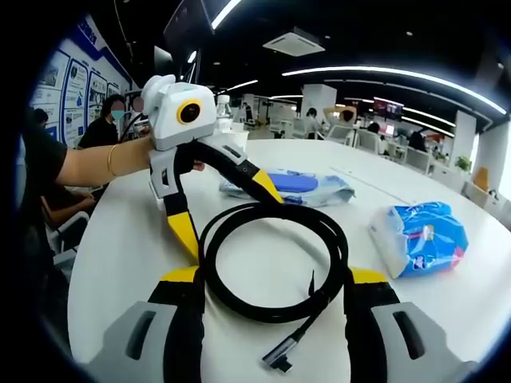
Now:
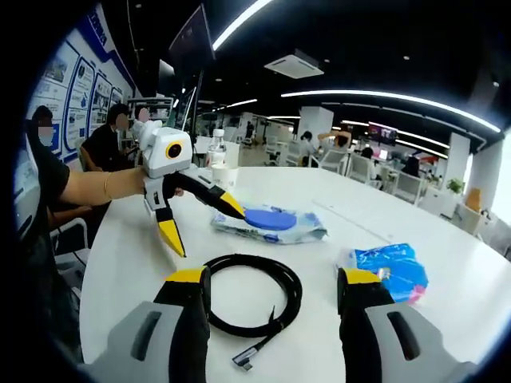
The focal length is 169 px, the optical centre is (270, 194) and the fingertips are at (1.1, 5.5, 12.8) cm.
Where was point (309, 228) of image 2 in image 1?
[334, 189]
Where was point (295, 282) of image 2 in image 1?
[339, 238]
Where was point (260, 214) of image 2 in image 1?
[276, 177]
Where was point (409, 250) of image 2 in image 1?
[447, 209]
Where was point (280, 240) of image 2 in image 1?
[304, 202]
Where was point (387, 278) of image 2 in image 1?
[431, 238]
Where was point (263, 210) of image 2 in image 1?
[278, 173]
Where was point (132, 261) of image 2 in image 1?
[136, 247]
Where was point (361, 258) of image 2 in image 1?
[406, 214]
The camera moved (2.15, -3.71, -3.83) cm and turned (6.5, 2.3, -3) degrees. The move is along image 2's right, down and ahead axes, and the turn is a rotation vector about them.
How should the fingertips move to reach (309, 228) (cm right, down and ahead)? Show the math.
In image 1: (334, 189)
Lens distortion: too large to triangulate
Estimated depth ~ 29.8 cm
Right of the camera ~ 7.1 cm
Down from the camera ~ 6.2 cm
From the fingertips = (right, down, depth) - fingertips = (7.1, 6.2, 29.8) - (1.1, 5.5, 12.8) = (6.0, 0.7, 17.0) cm
Would the fingertips close on that exact spot? no
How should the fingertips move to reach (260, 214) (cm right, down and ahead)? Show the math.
In image 1: (276, 177)
Lens distortion: small
Corrected for the turn = (276, 177) rotated by (-6.5, -2.3, 3) degrees = (270, 196)
Shift in y = 196 - 214 = -18 px
Pixels from centre = 196 - 194 = 2 px
Depth = (focal length * move down - pixels from centre * move ahead) / shift = (169 * (-3.71) - 2 * (-3.83)) / (-18) = (-626.99 - (-7.66)) / (-18) = -619.33 / (-18) = 34.4 cm
Right of the camera = (x - centre x) * depth / focal length = (260 - 270) * 34.4 / 169 = -2.0 cm
Down from the camera = (y - centre y) * depth / focal length = (214 - 194) * 34.4 / 169 = 4.1 cm
From the fingertips = (right, down, depth) - fingertips = (-2.0, 4.1, 34.4) - (1.1, 5.5, 12.8) = (-3.1, -1.4, 21.6) cm
Would the fingertips close on that exact spot? no
